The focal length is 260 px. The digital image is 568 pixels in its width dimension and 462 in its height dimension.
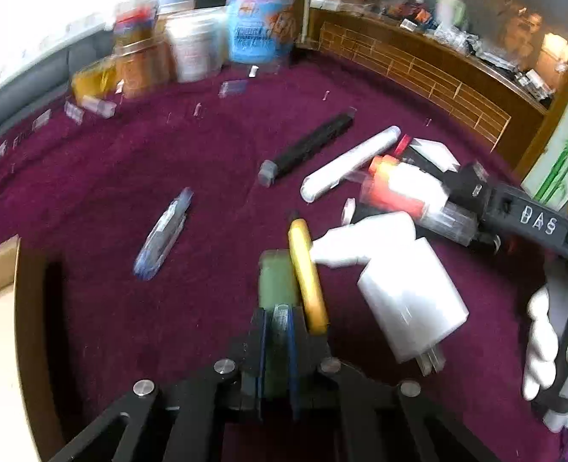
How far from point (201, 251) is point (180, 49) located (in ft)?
1.057

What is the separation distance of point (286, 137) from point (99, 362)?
0.234 meters

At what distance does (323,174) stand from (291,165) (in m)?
0.027

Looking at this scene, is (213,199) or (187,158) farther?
(187,158)

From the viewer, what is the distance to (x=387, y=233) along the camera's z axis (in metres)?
0.144

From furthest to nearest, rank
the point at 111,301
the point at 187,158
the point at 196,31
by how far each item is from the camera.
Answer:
1. the point at 196,31
2. the point at 187,158
3. the point at 111,301

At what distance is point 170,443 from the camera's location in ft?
0.132

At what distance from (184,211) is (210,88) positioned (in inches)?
8.91

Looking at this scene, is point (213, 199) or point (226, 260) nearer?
point (226, 260)

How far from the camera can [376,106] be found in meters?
0.304

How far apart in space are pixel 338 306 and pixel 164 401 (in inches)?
4.16

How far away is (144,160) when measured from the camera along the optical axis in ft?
0.684

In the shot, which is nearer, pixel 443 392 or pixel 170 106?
pixel 443 392

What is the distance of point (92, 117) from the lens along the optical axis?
0.266 metres

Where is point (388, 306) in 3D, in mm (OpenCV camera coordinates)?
(54, 38, 122)

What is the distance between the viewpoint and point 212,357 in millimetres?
118

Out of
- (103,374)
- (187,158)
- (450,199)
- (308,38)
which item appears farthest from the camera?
(308,38)

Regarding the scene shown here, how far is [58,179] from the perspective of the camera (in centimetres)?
19.2

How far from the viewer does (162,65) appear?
0.290m

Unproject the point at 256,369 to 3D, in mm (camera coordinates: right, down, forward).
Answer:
(-8, 42, 71)

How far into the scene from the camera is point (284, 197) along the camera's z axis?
0.617 feet

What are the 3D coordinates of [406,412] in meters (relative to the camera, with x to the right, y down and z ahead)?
(0.033, 0.047, 0.051)

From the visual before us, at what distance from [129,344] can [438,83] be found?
39.84 inches
